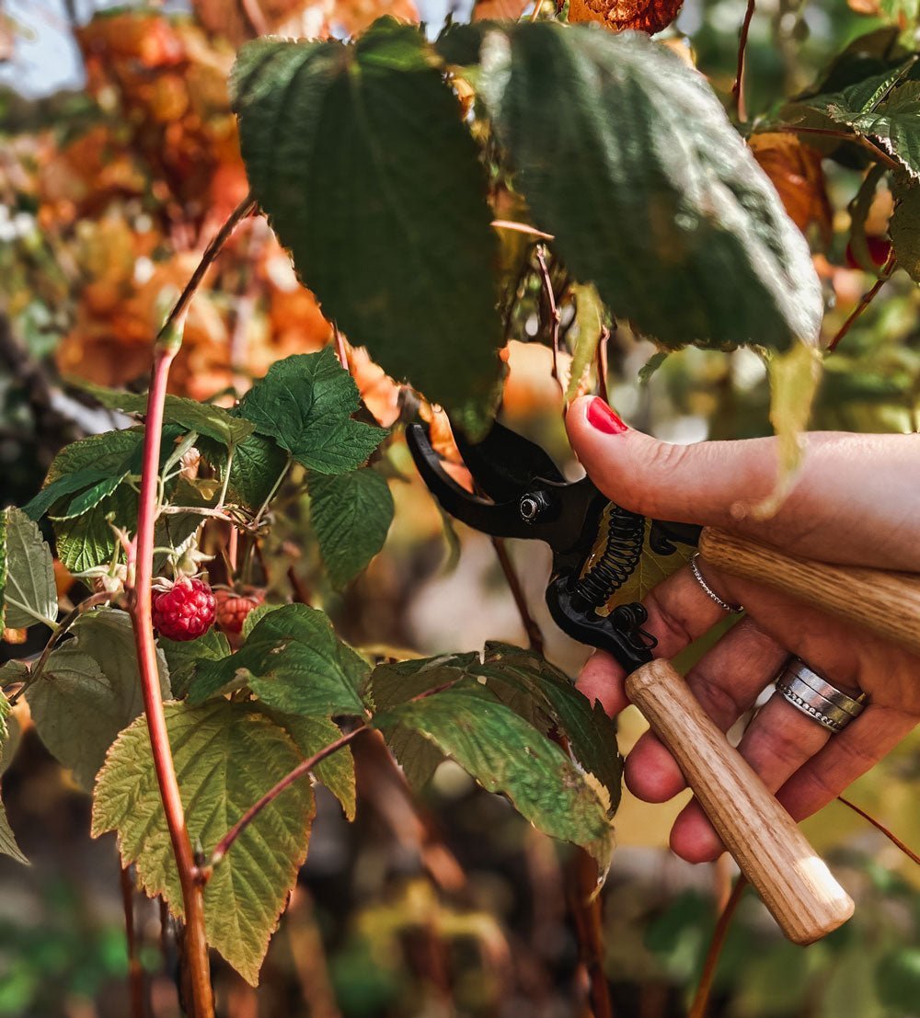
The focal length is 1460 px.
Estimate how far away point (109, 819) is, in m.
0.308
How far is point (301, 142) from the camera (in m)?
0.257
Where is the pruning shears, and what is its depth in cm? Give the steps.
Pixel: (623, 634)
Opposite edges: (492, 430), (838, 923)
Apparent size = sqrt((838 - 492)**2 + (923 - 430)**2) = 602 px
Physical size ~ 15.8 cm
Distance from the camera = focal length * physical size / apparent size = 1460 * 15.8 / 602 = 38.3 cm
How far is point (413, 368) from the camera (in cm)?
25.0
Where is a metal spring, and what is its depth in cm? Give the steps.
Pixel: (615, 555)
Opposite edges: (593, 605), (634, 513)
Apparent size = sqrt((634 - 593)**2 + (605 - 513)**2) = 101 px
Physical size ~ 2.7 cm
Distance from the camera = focal length * physical size / apparent size = 1460 * 2.7 / 101 = 39.0 cm
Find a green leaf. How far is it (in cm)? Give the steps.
Pixel: (377, 201)
Opposite edges: (301, 43), (477, 412)
Apparent size = sqrt((477 - 301)**2 + (412 - 43)**2) = 409 px
Physical size ~ 7.1 cm
Distance from the camera = focal length * physical size / apparent size = 1460 * 7.1 / 409 = 25.3 cm
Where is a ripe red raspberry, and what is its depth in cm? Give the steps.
Pixel: (183, 610)
Opposite edges: (158, 631), (210, 588)
Apparent size = sqrt((210 - 158)**2 + (631 - 588)**2) = 67 px
Physical size ~ 1.5 cm
Distance from the camera = focal length * physical size / apparent size = 1460 * 1.5 / 67 = 32.7 cm
